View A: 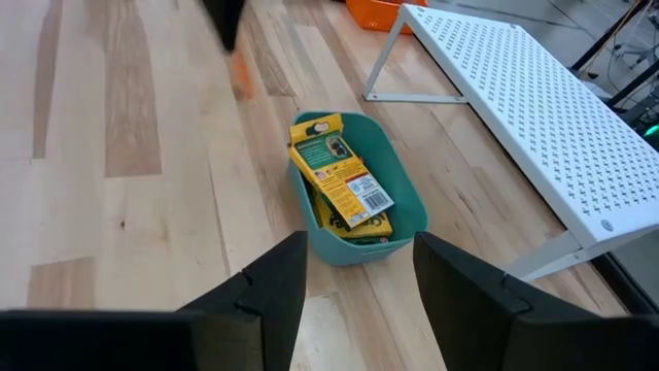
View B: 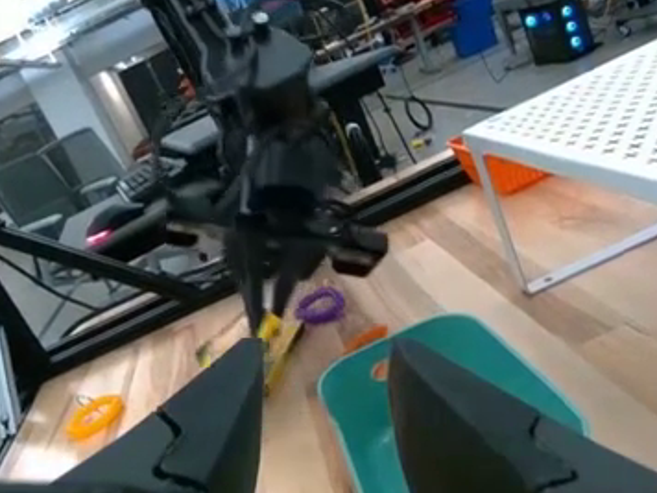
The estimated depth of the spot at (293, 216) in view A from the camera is 335 millimetres.
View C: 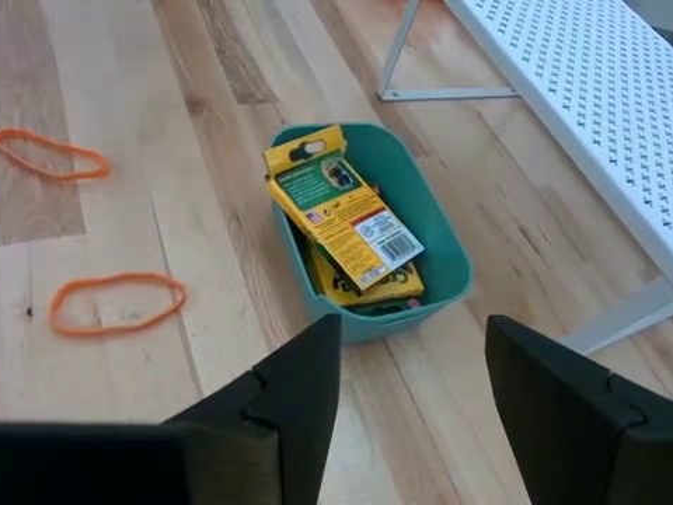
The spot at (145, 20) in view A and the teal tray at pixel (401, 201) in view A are 413 millimetres apart.
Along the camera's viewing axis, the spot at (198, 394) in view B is 79 millimetres out.
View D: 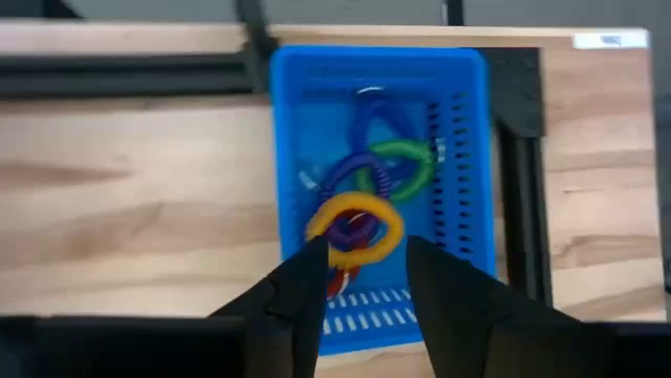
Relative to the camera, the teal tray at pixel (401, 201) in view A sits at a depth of 340 millimetres.
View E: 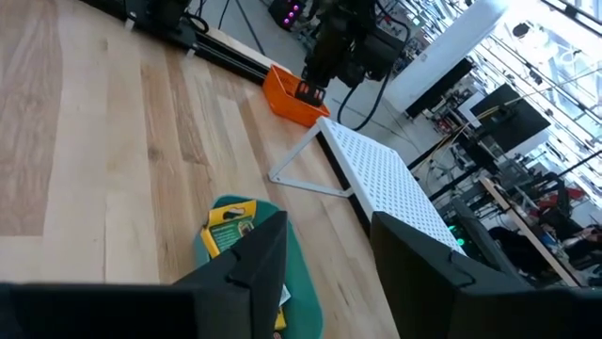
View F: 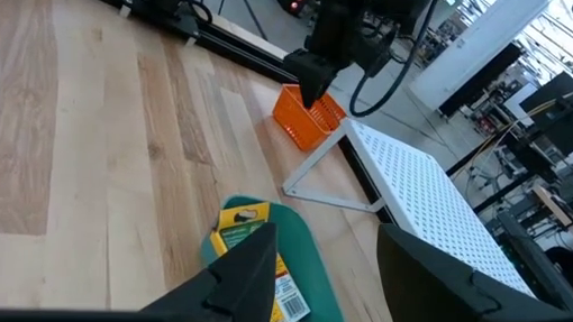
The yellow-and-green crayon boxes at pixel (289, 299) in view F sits 323 millimetres from the camera.
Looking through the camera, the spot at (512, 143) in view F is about 3215 millimetres away.
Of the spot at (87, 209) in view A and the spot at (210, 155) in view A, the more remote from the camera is the spot at (210, 155) in view A.
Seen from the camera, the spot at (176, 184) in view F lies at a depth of 390 millimetres.
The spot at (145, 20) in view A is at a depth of 446 millimetres.
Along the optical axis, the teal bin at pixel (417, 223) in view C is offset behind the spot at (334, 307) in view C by 83 millimetres.
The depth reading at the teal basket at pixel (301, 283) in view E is 328 millimetres.
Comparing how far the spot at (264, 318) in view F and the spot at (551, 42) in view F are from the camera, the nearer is the spot at (264, 318) in view F.
